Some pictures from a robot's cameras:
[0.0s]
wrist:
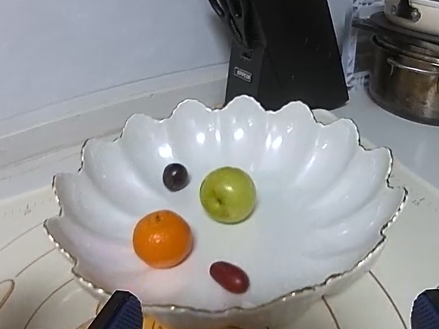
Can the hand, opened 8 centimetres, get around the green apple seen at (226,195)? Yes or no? yes
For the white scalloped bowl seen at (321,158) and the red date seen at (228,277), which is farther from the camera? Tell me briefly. Farther: the white scalloped bowl
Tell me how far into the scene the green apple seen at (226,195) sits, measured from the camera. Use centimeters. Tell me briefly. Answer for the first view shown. Around 31.4 centimetres.
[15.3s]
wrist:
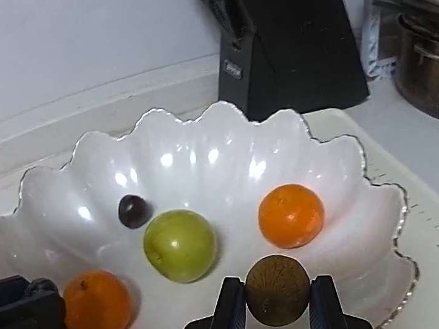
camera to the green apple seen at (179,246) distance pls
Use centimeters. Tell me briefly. Looks like 23.1 centimetres.
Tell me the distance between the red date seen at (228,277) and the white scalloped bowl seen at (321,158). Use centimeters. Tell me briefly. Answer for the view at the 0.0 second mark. Straight line: 16.8 centimetres.
